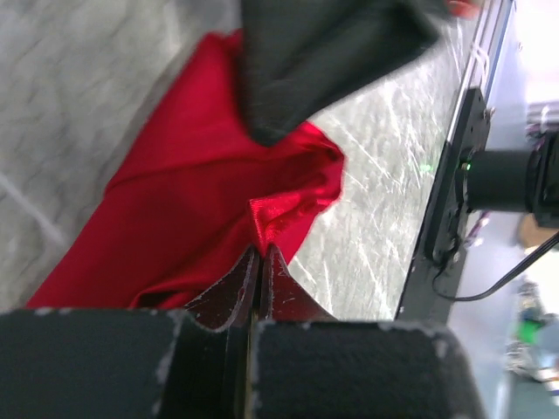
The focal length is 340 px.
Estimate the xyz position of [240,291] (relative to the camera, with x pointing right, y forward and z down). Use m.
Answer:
(-0.010, 0.092, 0.021)

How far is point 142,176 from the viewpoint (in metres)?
0.126

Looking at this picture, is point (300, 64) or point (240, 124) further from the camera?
point (240, 124)

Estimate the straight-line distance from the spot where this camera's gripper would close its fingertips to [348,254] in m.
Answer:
0.098

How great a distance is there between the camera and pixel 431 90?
0.306 metres

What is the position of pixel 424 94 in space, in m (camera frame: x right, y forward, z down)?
(0.128, 0.296, -0.102)

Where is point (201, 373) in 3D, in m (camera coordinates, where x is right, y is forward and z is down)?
(-0.010, 0.046, 0.022)

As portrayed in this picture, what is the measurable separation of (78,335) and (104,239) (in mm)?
96

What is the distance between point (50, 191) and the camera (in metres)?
0.109

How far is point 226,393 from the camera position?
60 millimetres

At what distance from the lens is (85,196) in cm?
11.6

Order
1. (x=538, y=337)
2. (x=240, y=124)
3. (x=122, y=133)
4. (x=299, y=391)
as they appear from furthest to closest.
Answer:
1. (x=538, y=337)
2. (x=240, y=124)
3. (x=122, y=133)
4. (x=299, y=391)

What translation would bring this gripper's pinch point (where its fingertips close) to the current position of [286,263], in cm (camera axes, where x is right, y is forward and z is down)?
(1.0, 2.6, 0.9)

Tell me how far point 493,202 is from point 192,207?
301mm

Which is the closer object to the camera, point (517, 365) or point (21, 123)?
point (21, 123)

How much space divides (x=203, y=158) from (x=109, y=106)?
1.50 inches

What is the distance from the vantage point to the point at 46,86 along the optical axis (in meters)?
0.106

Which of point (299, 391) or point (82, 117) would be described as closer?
point (299, 391)

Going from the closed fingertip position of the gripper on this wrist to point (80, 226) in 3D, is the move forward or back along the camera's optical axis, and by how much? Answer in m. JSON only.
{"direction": "back", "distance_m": 0.033}

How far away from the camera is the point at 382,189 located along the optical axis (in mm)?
256

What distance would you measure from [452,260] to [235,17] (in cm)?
29.9

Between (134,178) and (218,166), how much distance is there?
1.40 inches

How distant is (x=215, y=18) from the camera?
0.146m

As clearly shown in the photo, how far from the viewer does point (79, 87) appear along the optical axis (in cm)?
11.2

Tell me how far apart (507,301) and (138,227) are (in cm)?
67.0

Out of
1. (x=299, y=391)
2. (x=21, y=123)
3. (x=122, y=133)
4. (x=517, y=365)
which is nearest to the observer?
(x=299, y=391)

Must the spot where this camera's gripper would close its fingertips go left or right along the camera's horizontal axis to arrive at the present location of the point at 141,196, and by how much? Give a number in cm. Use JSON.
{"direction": "left", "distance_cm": 4.5}
